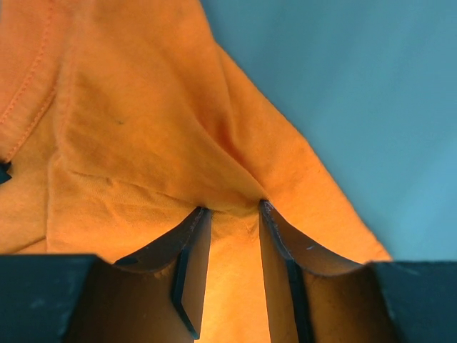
I need to know whether the orange cloth at pixel <154, 128> is less than 0.92 in from the hand's fingertips. No
